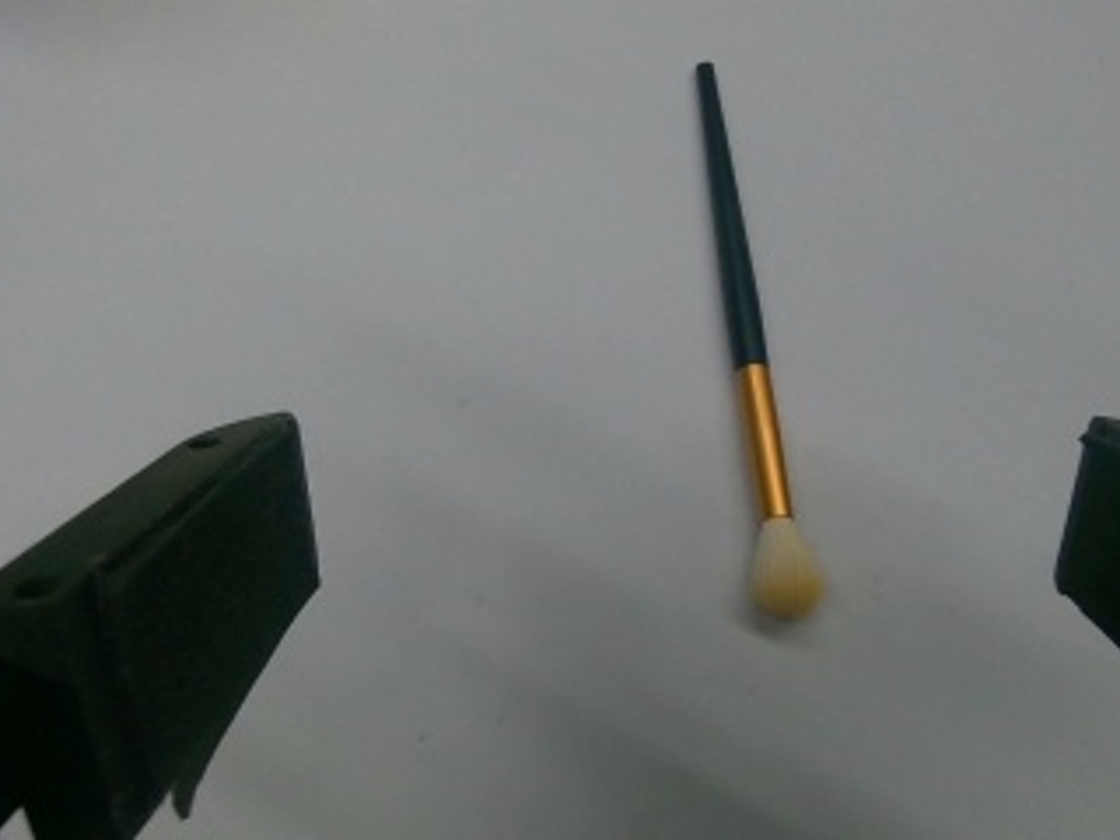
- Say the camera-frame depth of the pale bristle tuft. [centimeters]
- 14.4 cm.
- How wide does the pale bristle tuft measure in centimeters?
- 1.2 cm.
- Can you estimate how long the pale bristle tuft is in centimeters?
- 1.9 cm.
